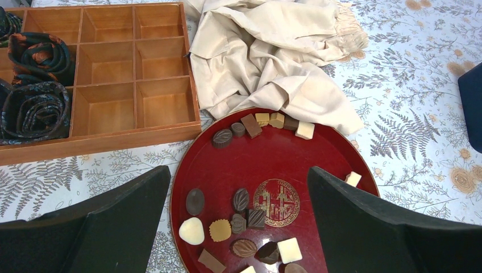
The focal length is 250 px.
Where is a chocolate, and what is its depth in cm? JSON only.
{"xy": [195, 200], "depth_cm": 33.0}
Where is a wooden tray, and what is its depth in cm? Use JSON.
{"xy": [133, 90], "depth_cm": 38.5}
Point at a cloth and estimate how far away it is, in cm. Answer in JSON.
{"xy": [41, 57], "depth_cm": 33.9}
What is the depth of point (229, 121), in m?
0.390
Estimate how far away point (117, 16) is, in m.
0.442
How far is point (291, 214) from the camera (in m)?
0.354
